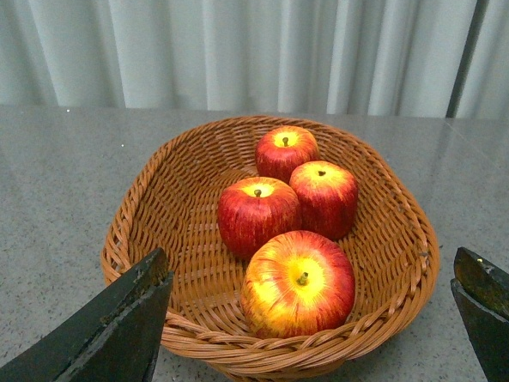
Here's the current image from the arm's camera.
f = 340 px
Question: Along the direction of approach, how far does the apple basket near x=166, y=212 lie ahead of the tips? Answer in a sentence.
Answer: That'd be 0.186 m.

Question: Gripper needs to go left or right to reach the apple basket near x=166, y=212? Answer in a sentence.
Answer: For the apple basket near x=166, y=212, it's left.

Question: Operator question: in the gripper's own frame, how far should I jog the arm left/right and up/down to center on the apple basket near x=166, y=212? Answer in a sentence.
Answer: Shift 0.109 m left and 0.117 m down.

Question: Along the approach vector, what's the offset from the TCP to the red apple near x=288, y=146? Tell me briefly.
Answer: Estimated 0.247 m.

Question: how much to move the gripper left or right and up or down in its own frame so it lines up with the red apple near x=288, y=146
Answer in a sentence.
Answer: It's 0.007 m right and 0.077 m down in the gripper's frame.

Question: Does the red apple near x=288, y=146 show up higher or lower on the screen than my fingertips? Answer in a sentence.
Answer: In the frame, the red apple near x=288, y=146 appears higher than the fingertips.

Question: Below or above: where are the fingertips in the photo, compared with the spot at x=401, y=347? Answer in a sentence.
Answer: The fingertips appear above the spot at x=401, y=347 in the photo.

